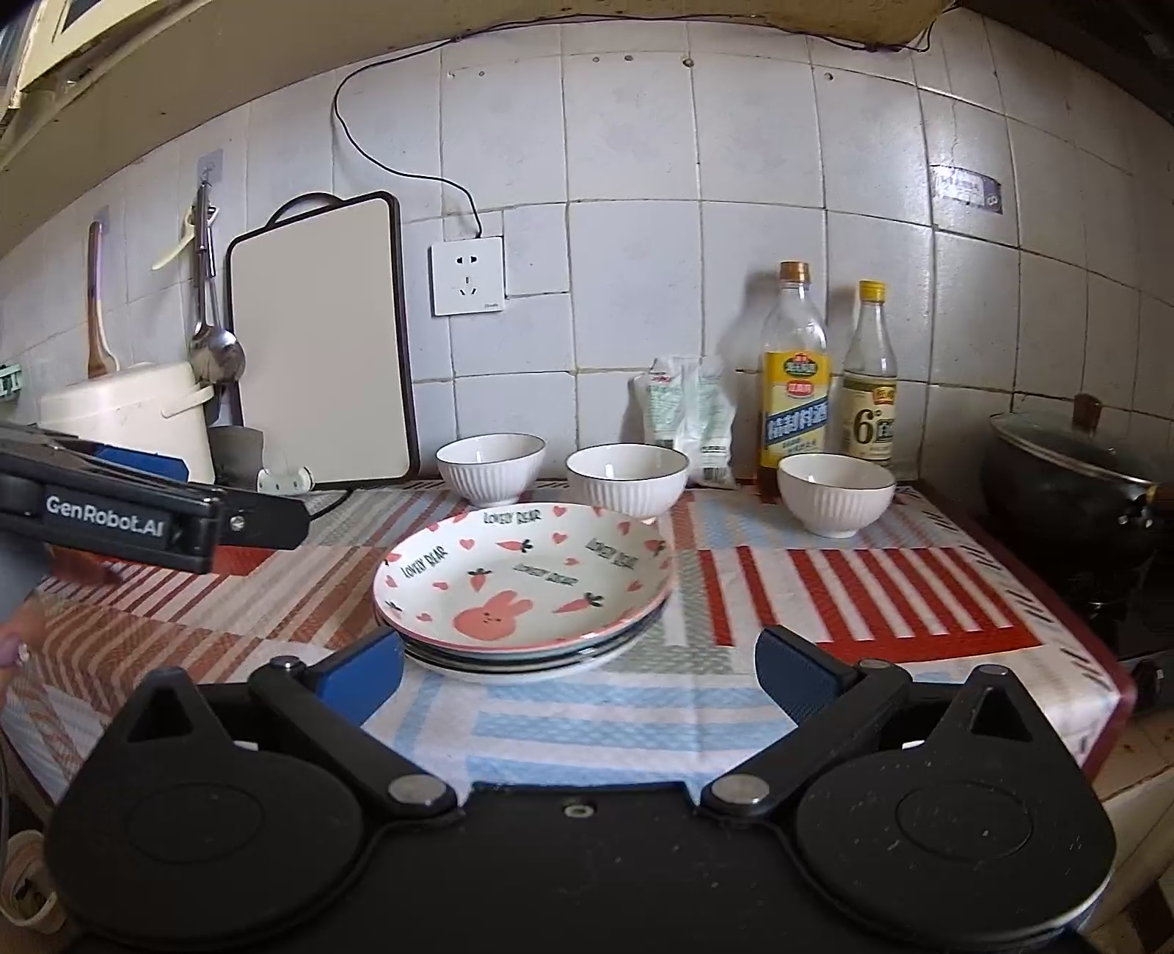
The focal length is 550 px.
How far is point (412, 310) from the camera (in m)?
0.626
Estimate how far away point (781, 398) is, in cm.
55.5
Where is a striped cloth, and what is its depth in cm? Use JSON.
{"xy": [915, 594], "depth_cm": 38.0}
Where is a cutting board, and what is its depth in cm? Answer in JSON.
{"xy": [315, 282], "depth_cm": 59.4}
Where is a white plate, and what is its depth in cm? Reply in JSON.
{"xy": [523, 577], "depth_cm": 39.6}
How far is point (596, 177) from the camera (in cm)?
54.6
